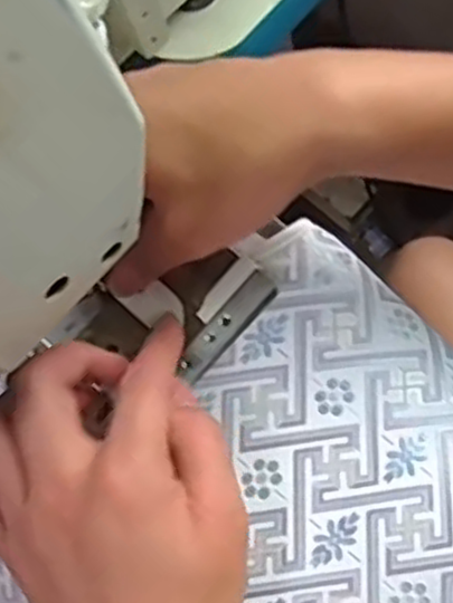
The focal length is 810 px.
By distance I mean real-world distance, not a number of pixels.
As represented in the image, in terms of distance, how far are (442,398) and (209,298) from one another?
0.388 ft

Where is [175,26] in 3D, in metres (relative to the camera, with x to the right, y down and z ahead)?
(-0.033, -0.189, 0.583)

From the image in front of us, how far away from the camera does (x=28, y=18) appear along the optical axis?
0.603 ft

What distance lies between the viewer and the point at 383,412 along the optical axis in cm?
36.4

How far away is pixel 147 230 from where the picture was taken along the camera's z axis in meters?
0.349

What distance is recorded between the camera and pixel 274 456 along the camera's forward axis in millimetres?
360

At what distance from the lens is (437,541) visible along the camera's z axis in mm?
344

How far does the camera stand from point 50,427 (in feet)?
1.041

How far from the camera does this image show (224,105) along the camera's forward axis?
0.313 metres

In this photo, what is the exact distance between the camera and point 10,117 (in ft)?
0.640

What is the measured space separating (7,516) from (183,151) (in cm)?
15.8

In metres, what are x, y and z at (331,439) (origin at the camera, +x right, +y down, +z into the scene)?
(0.048, 0.063, 0.360)

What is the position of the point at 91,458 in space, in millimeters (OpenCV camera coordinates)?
(-51, 61, 316)

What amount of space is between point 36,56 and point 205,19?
41.7 cm

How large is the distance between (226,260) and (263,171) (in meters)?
0.083

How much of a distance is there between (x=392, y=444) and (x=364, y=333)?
54 millimetres

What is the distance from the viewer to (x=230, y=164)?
1.006ft

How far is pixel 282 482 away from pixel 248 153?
0.147m
